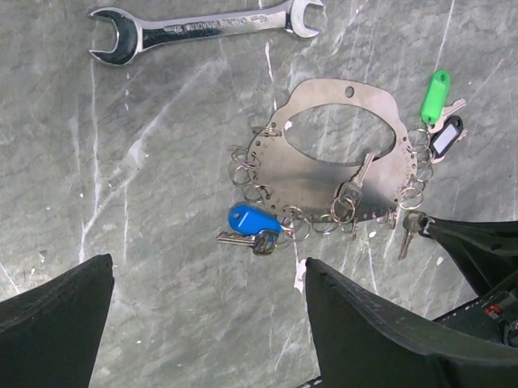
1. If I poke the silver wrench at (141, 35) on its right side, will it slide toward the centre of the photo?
no
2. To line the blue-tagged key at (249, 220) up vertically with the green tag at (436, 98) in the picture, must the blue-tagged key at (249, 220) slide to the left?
no
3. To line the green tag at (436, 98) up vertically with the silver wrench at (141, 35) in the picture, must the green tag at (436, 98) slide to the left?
yes
